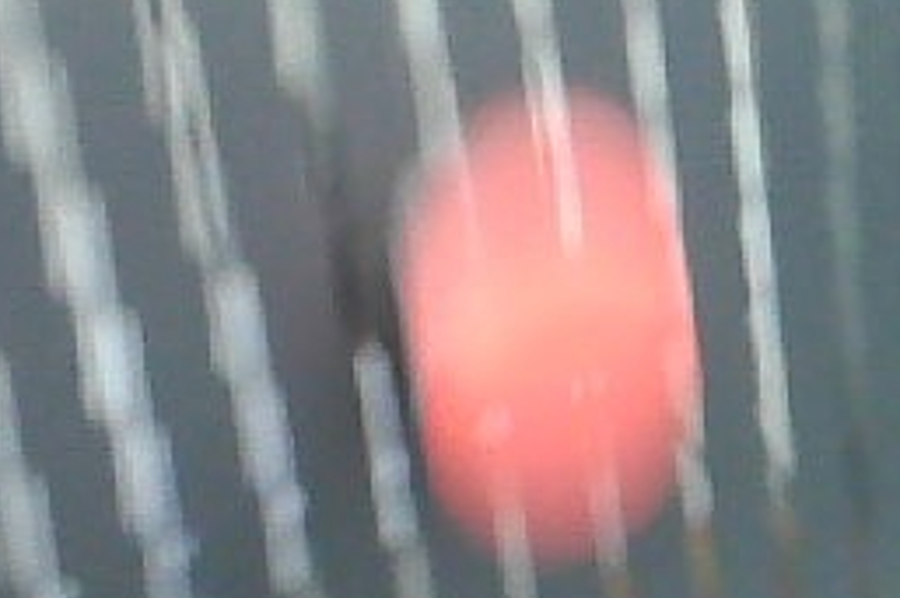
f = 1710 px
Point to the blurred red button, then give the depth in centimeters.
x=548, y=326, 20.3cm
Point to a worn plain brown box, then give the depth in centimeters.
I'd need a view that shows the worn plain brown box, and this one doesn't.
